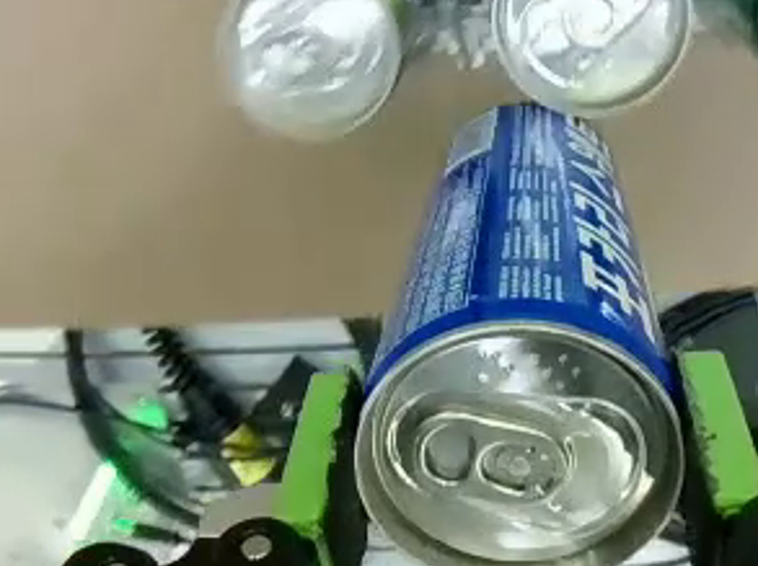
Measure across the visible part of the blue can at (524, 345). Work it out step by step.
Real size ~ 4.2 cm
Opposite edges: (381, 345), (663, 345)
Apparent size = 663 - 381 = 282 px
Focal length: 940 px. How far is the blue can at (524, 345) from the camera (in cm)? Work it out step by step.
Distance from the camera = focal length * real size / apparent size = 940 * 4.2 / 282 = 14.0 cm
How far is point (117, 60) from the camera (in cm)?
40.4
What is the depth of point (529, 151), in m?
0.208
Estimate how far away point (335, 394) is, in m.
0.141
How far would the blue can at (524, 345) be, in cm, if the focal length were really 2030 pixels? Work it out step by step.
Distance from the camera = focal length * real size / apparent size = 2030 * 4.2 / 282 = 30.2 cm
